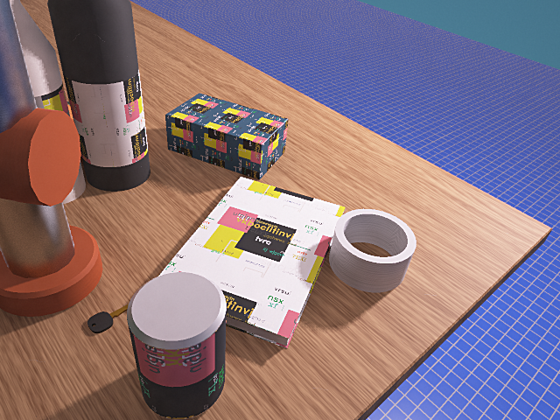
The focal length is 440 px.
**Can you tell how far point (19, 245) is from the camera?**
approximately 0.415 m

**Point (380, 240) and the key near (104, 320): which is further from the camera?**
point (380, 240)

**What distance is the can near (178, 343) from the camera at?**
approximately 0.314 m

**Does the box near (227, 135) lie beyond 0.4 m of the camera?**
yes

**If I'm looking through this camera, how far away is point (224, 222)?**
approximately 0.559 m

**Is point (187, 191) at a shallower depth than point (258, 255)?**
no

